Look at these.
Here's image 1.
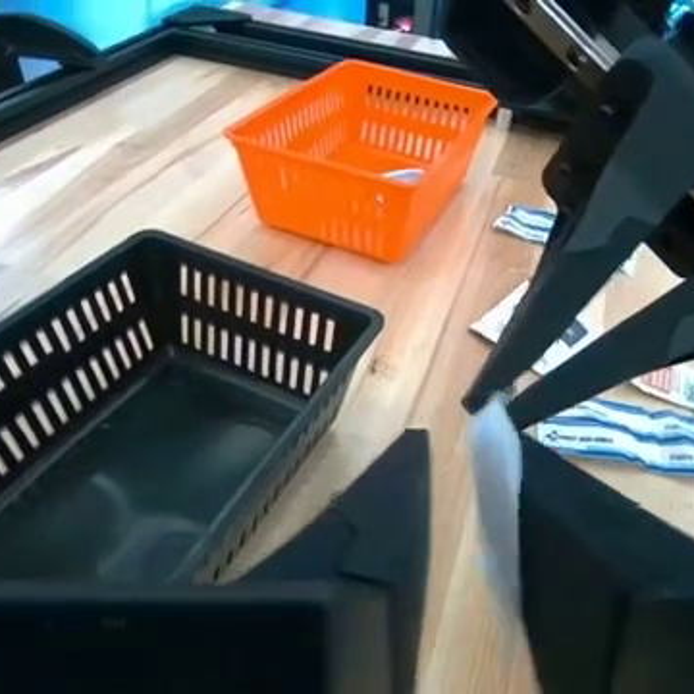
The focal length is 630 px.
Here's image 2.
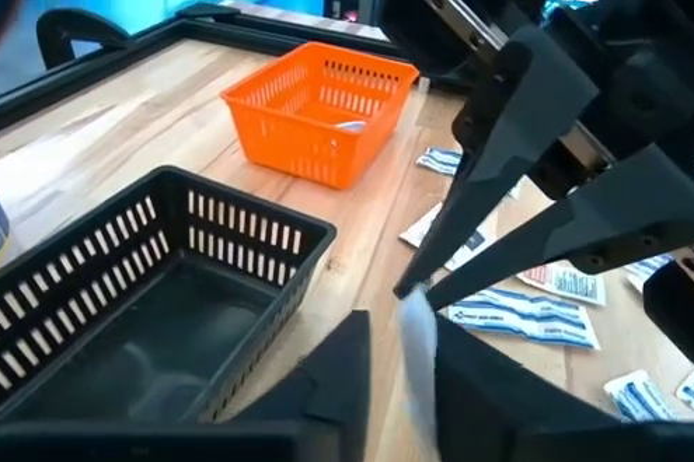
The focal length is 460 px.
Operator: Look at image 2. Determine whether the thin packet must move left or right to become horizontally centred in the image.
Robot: left
